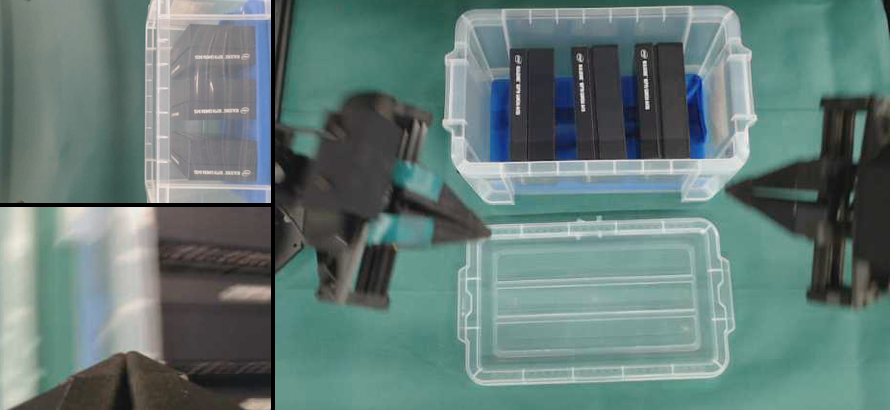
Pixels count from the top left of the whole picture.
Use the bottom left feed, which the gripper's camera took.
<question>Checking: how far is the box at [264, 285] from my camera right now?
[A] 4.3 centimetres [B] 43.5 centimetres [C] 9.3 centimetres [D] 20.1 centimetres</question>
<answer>B</answer>
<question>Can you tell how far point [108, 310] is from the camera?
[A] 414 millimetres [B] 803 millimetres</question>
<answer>A</answer>
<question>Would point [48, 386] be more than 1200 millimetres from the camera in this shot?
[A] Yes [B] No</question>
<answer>B</answer>
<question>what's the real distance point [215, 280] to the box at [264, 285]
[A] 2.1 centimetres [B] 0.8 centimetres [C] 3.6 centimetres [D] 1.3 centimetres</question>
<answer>C</answer>
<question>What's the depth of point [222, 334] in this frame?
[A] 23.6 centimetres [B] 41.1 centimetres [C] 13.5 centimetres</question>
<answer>B</answer>
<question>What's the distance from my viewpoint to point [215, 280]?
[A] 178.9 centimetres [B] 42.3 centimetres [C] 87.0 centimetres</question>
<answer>B</answer>
